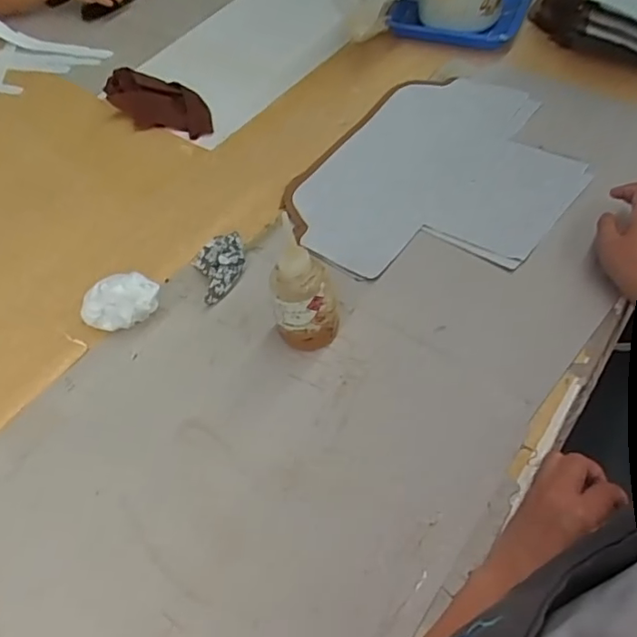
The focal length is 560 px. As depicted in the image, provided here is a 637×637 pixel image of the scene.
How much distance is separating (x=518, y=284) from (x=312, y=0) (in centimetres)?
63.1

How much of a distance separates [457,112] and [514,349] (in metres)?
0.375

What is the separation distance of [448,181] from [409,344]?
248mm

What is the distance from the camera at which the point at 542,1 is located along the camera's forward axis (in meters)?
0.874

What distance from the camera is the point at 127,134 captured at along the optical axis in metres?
0.841

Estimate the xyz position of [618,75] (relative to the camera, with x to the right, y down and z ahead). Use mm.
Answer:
(408, -330, 767)

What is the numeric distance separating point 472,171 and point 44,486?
23.45 inches

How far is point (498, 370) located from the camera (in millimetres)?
554

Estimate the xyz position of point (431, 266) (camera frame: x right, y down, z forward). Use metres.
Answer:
(0.127, -0.059, 0.632)

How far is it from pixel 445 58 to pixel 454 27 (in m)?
0.046

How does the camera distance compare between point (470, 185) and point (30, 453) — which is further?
point (470, 185)

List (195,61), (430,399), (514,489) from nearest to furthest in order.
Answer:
(514,489) → (430,399) → (195,61)

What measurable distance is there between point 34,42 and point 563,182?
2.995 ft

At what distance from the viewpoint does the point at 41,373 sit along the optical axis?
607 millimetres

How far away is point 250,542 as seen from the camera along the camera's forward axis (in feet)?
1.605

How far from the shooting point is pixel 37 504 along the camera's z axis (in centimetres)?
52.3

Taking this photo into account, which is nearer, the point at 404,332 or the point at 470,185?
the point at 404,332

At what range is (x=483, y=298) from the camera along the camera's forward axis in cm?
60.2

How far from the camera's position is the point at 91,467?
54.1cm

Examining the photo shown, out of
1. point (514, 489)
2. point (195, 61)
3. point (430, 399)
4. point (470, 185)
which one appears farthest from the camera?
point (195, 61)

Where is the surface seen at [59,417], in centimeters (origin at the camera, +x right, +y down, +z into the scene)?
(-26.4, 10.1, 57.4)

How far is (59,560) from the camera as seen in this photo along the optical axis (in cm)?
49.2
